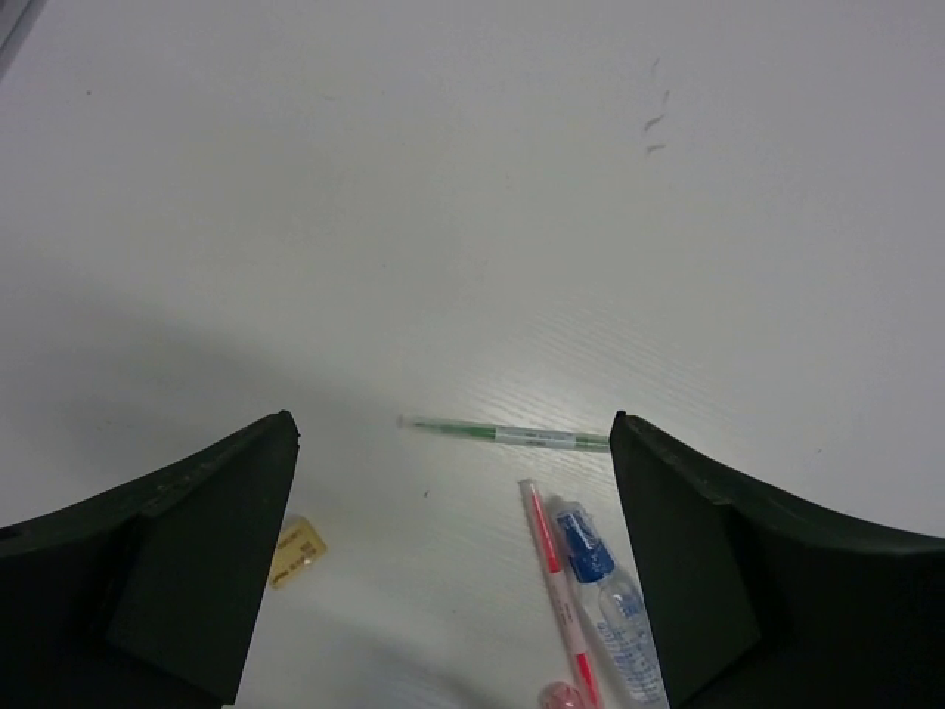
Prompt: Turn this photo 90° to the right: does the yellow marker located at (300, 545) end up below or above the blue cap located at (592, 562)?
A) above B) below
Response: A

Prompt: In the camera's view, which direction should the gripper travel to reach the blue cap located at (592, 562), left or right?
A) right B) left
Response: A

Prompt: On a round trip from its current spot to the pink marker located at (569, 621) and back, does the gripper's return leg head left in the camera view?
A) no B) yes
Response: B

